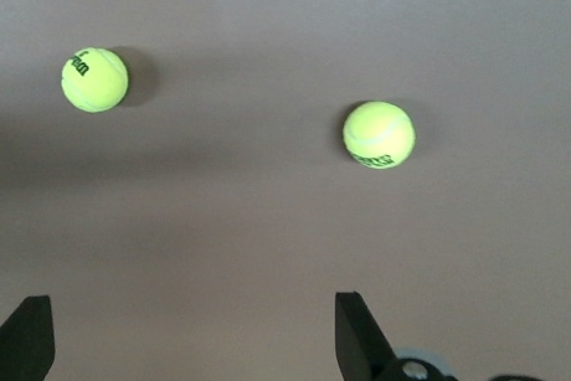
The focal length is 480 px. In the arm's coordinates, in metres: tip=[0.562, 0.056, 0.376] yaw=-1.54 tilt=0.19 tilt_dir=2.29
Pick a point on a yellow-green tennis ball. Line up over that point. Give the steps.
Yellow-green tennis ball: at (379, 134)
Where the gripper would land: (262, 101)
Offset right in the image ≈ 0.117 m
Offset up in the image ≈ -0.022 m
Image right, in the arm's axes = (cos(yaw), sin(yaw)) = (cos(-1.54), sin(-1.54)) = (0.031, -1.000)
Image up, in the arm's axes = (-sin(yaw), cos(yaw)) = (1.000, 0.031)
Move = offset right × image right + offset up × image up = 0.117 × (0.031, -1.000) + (-0.022) × (1.000, 0.031) = (-0.018, -0.118) m
Target = tip + move = (0.562, 0.056) + (-0.018, -0.118) = (0.544, -0.062) m
Distance to move = √((-0.018)² + (-0.118)²) = 0.119 m
Lined up already (within 0.02 m)? 0.119 ≥ 0.02, so no
